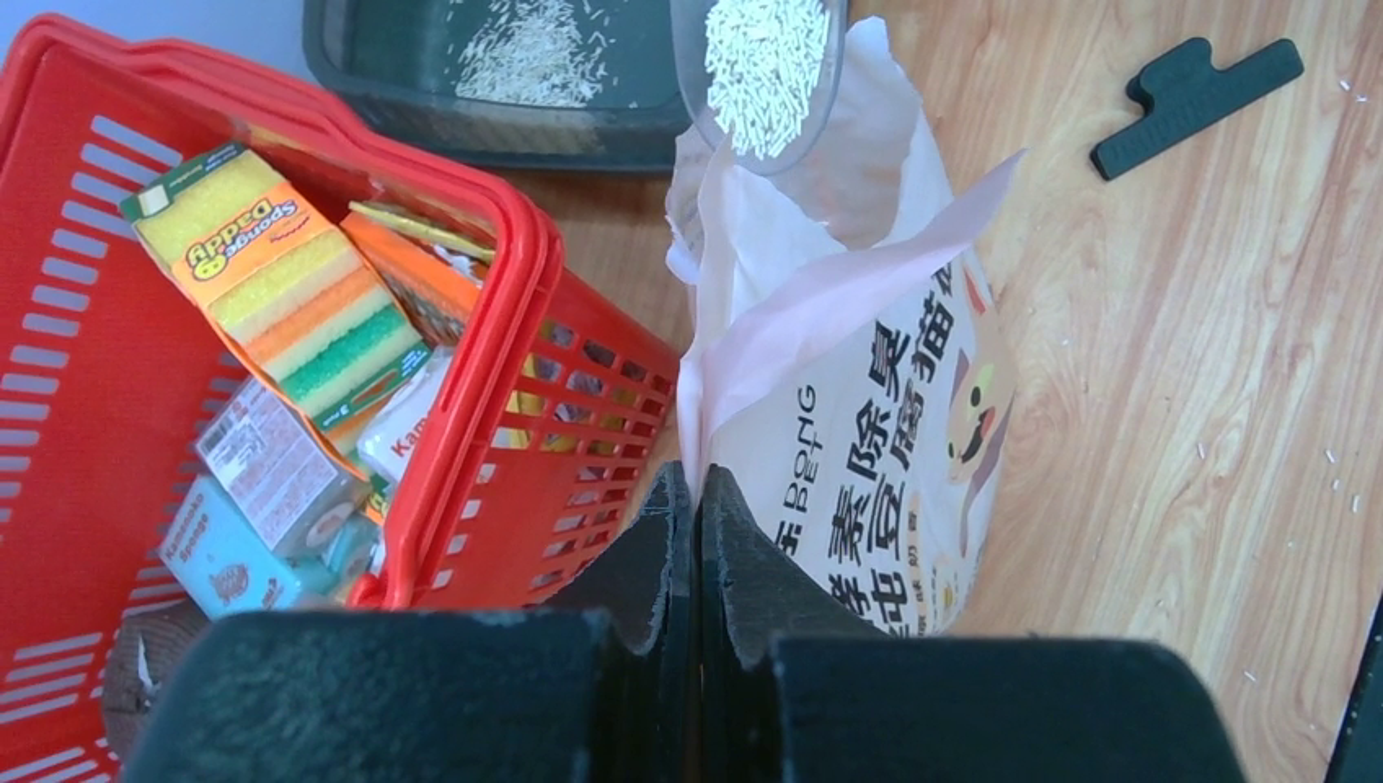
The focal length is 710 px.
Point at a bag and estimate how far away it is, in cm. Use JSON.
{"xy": [847, 379], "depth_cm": 21.2}
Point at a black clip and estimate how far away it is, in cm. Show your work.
Location: (1188, 93)
Opposite edges: (1166, 53), (1206, 128)
Size in pixels = √((1206 - 1166)² + (128 - 53)²) = 85 px
Actual size ≈ 4.4 cm
Depth = focal length × actual size / size in pixels = 710 × 4.4 / 85 = 36.8 cm
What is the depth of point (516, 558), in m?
0.330
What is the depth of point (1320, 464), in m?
0.341
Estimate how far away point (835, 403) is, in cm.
20.6
